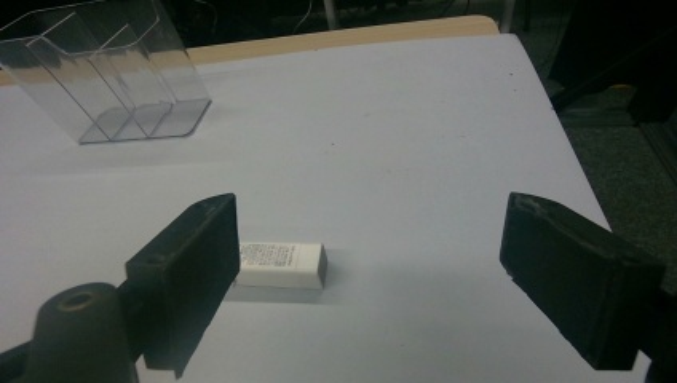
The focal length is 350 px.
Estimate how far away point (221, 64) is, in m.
0.39
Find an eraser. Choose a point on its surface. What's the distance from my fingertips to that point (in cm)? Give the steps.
Where the fingertips would meet: pixel (365, 211), depth ≈ 11.2 cm
Eraser: pixel (278, 265), depth ≈ 17.9 cm
Ahead = object depth - fingertip depth = 17.9 - 11.2 = 6.7 cm
Right of the fingertips ≈ -3.9 cm
Down from the fingertips ≈ 3.2 cm
Distance = √(ahead² + right² + down²) = √(6.7² + (-3.9)² + 3.2²) = 8.4 cm
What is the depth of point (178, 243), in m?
0.07
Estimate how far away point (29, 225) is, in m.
0.27
